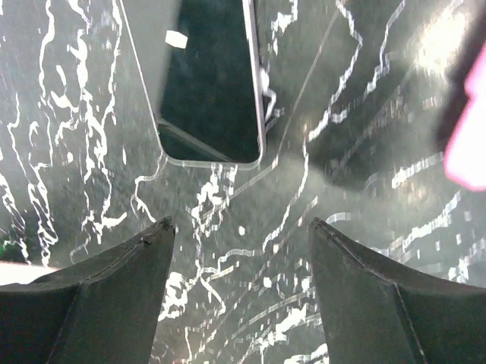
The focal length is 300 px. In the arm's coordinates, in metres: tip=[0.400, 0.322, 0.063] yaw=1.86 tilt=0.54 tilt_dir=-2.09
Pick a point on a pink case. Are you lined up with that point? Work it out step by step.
Pink case: at (465, 158)
Going straight down, the gripper lands at: (268, 185)
Offset right in the picture ~ 0.090 m
Offset up in the picture ~ 0.039 m
Picture right, in the arm's axes = (cos(yaw), sin(yaw)) = (cos(1.86), sin(1.86)) = (-0.285, 0.958)
Picture up, in the arm's axes = (-sin(yaw), cos(yaw)) = (-0.958, -0.285)
Move = offset right * picture right + offset up * picture up = 0.090 * (-0.285, 0.958) + 0.039 * (-0.958, -0.285) = (-0.063, 0.075) m
Target = tip + move = (0.400, 0.322) + (-0.063, 0.075) = (0.337, 0.397) m
Length of the move = sqrt((-0.063)**2 + 0.075**2) = 0.098 m
Lined up (within 0.02 m)? 0.098 >= 0.02, so no
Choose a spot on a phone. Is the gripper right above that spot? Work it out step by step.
Phone: at (196, 45)
Going straight down, the gripper lands at: (268, 185)
Offset right in the picture ~ -0.043 m
Offset up in the picture ~ 0.079 m
Picture right, in the arm's axes = (cos(yaw), sin(yaw)) = (cos(1.86), sin(1.86)) = (-0.285, 0.958)
Picture up, in the arm's axes = (-sin(yaw), cos(yaw)) = (-0.958, -0.285)
Move = offset right * picture right + offset up * picture up = -0.043 * (-0.285, 0.958) + 0.079 * (-0.958, -0.285) = (-0.063, -0.064) m
Target = tip + move = (0.400, 0.322) + (-0.063, -0.064) = (0.337, 0.258) m
Length of the move = sqrt((-0.063)**2 + (-0.064)**2) = 0.090 m
Lined up (within 0.02 m)? 0.090 >= 0.02, so no
